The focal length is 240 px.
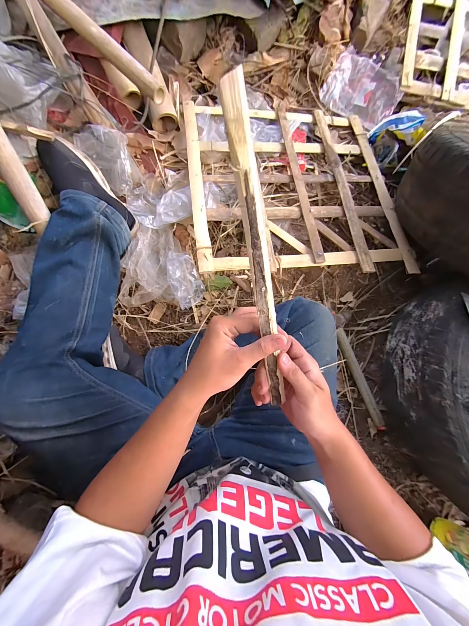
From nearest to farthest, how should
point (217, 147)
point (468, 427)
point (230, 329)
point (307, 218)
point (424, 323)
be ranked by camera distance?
1. point (230, 329)
2. point (468, 427)
3. point (424, 323)
4. point (307, 218)
5. point (217, 147)

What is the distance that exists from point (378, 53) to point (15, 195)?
1.069 m

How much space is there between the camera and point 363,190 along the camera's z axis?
69.9cm

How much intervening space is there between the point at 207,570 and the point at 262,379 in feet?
0.560

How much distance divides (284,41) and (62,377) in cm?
108.0

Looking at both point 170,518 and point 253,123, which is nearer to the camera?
point 170,518

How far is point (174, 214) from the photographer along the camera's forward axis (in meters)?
0.574

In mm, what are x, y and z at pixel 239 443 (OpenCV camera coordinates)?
(9, 240, 439)

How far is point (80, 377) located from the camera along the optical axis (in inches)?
15.89

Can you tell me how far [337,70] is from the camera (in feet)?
2.324

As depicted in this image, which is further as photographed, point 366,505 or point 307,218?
point 307,218

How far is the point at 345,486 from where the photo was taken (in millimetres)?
289

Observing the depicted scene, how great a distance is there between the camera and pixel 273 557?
229mm

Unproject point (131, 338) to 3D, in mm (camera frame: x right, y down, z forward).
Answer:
(-258, 64, 598)

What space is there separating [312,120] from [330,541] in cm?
93.9

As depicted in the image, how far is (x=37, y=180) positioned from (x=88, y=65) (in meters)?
0.335

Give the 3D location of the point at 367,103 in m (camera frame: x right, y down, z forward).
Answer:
(0.405, -0.637, 0.723)

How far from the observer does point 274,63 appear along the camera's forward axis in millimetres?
726

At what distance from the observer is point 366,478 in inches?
11.07

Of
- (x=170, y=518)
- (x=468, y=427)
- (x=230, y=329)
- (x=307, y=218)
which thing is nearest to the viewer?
(x=230, y=329)

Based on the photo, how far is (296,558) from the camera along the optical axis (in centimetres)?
22.5

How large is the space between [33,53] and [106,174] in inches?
12.18
